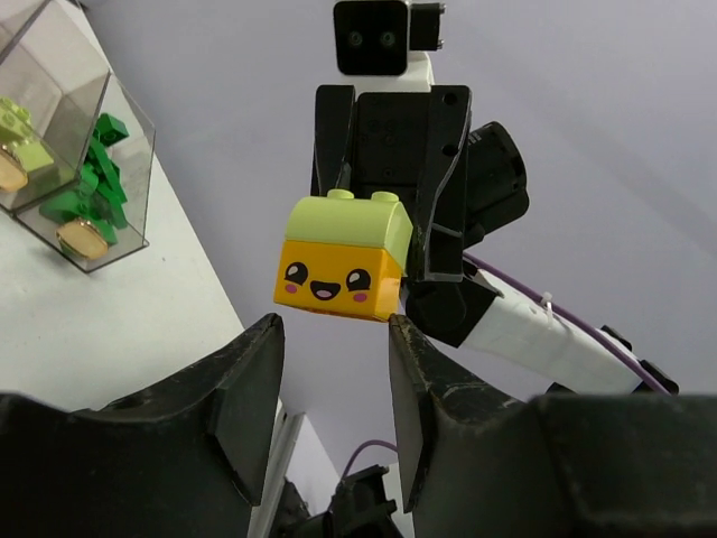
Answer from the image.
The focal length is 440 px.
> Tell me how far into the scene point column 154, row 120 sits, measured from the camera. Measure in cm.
70.8 cm.
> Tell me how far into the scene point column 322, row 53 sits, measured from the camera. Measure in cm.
68.9 cm.
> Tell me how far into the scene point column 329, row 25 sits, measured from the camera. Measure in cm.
68.3 cm.
